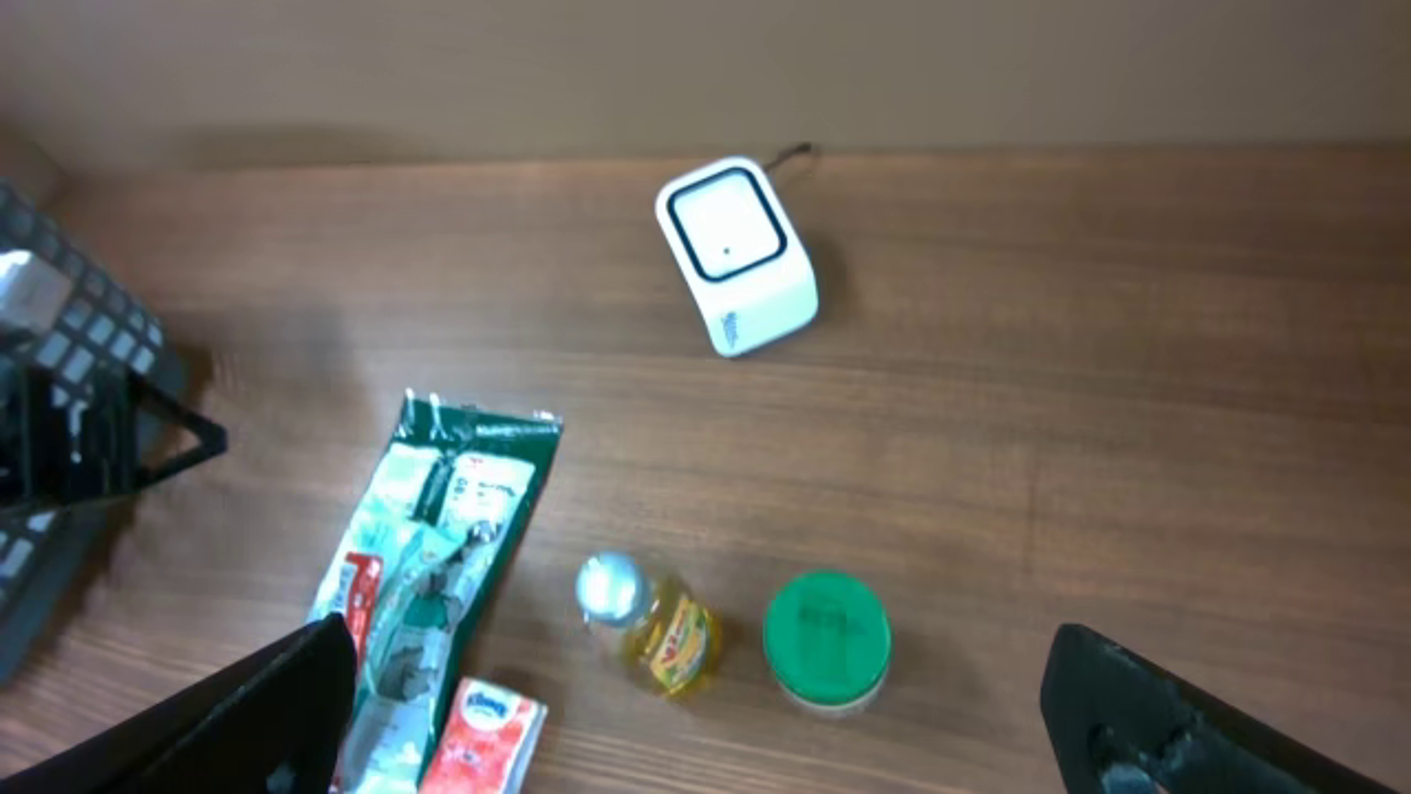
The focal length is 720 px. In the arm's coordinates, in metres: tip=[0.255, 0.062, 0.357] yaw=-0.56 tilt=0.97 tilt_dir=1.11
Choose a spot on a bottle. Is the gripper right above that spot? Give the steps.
Bottle: pixel (653, 627)
Where the gripper would land: (797, 776)
Error right in the picture ≈ -0.062 m
Error up in the picture ≈ 0.061 m
Picture right, in the arm's axes = (cos(yaw), sin(yaw)) = (cos(-0.56), sin(-0.56)) = (0.847, -0.531)
Picture up, in the arm's axes = (-sin(yaw), cos(yaw)) = (0.531, 0.847)
Move = error right × picture right + error up × picture up = -0.062 × (0.847, -0.531) + 0.061 × (0.531, 0.847) = (-0.020, 0.085) m
Target = tip + move = (0.255, 0.062) + (-0.020, 0.085) = (0.235, 0.147) m
Distance to move = √((-0.020)² + 0.085²) = 0.087 m
Lined up (within 0.02 m)? 0.087 ≥ 0.02, so no
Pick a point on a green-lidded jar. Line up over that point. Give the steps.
Green-lidded jar: pixel (825, 618)
Where the gripper would land: (797, 776)
Error right in the picture ≈ 0.022 m
Error up in the picture ≈ 0.070 m
Picture right, in the arm's axes = (cos(yaw), sin(yaw)) = (cos(-0.56), sin(-0.56)) = (0.847, -0.531)
Picture up, in the arm's axes = (-sin(yaw), cos(yaw)) = (0.531, 0.847)
Move = error right × picture right + error up × picture up = 0.022 × (0.847, -0.531) + 0.070 × (0.531, 0.847) = (0.056, 0.048) m
Target = tip + move = (0.255, 0.062) + (0.056, 0.048) = (0.311, 0.110) m
Distance to move = √(0.056² + 0.048²) = 0.074 m
Lined up already (within 0.02 m)? 0.074 ≥ 0.02, so no
